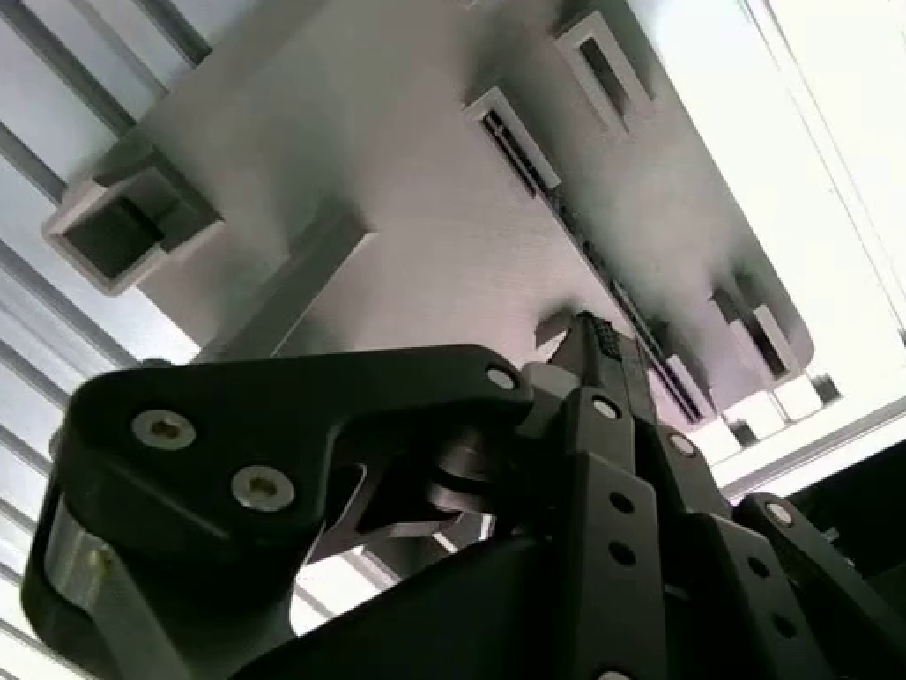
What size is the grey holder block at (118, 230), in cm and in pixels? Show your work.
Actual span ≈ 4.8 cm
Edge pixels: (78, 267), (181, 173)
Span in pixels = √((181 - 78)² + (267 - 173)²) = 139 px
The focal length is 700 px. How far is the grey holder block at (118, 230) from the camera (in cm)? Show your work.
Depth = focal length · actual span / span in pixels = 700 · 4.8 / 139 = 24.2 cm
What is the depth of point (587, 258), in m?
0.24
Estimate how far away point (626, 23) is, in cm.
22.0
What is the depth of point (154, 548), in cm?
7.2
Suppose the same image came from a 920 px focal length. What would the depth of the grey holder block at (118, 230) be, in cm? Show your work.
Depth = focal length · actual span / span in pixels = 920 · 4.8 / 139 = 31.8 cm
